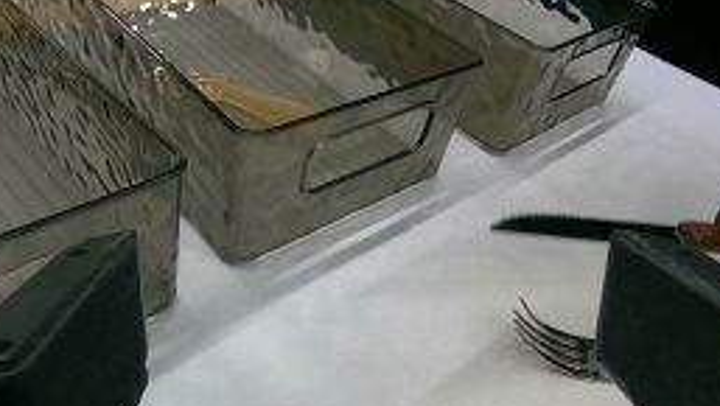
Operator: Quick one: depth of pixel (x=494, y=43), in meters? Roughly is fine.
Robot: ~0.37 metres
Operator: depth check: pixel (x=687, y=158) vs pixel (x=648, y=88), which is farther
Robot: Pixel (x=648, y=88)
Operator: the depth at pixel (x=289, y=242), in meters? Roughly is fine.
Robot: ~0.30 metres
